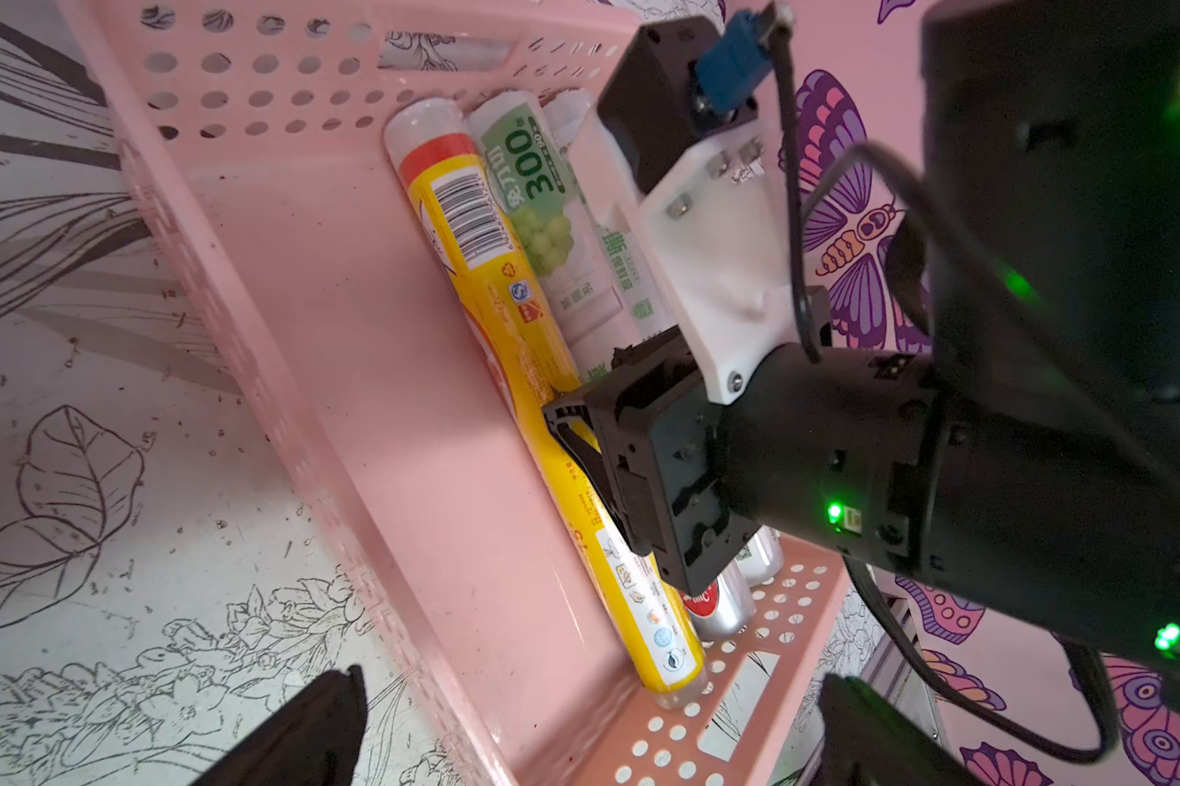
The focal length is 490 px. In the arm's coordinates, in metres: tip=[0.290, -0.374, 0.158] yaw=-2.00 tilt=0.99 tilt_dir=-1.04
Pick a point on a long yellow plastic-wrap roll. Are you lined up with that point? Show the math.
Long yellow plastic-wrap roll: at (430, 149)
Spot straight below the gripper: (453, 663)
Error right in the image ≈ -0.009 m
Error up in the image ≈ 0.193 m
Image right, in the arm's axes = (cos(yaw), sin(yaw)) = (cos(-2.00), sin(-2.00)) = (-0.416, -0.909)
Image up, in the arm's axes = (-sin(yaw), cos(yaw)) = (0.909, -0.416)
Move = error right × image right + error up × image up = -0.009 × (-0.416, -0.909) + 0.193 × (0.909, -0.416) = (0.179, -0.072) m
New position = tip + move = (0.290, -0.374) + (0.179, -0.072) = (0.469, -0.446) m
Length of the move = √(0.179² + (-0.072)²) = 0.193 m
Lined up (within 0.02 m)? 0.193 ≥ 0.02, so no
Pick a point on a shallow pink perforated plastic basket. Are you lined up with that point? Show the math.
Shallow pink perforated plastic basket: at (266, 194)
Spot straight below the gripper: (453, 663)
Error right in the image ≈ -0.061 m
Error up in the image ≈ 0.162 m
Image right, in the arm's axes = (cos(yaw), sin(yaw)) = (cos(-2.00), sin(-2.00)) = (-0.416, -0.909)
Image up, in the arm's axes = (-sin(yaw), cos(yaw)) = (0.909, -0.416)
Move = error right × image right + error up × image up = -0.061 × (-0.416, -0.909) + 0.162 × (0.909, -0.416) = (0.173, -0.012) m
New position = tip + move = (0.290, -0.374) + (0.173, -0.012) = (0.463, -0.386) m
Length of the move = √(0.173² + (-0.012)²) = 0.173 m
Lined up (within 0.02 m)? 0.173 ≥ 0.02, so no
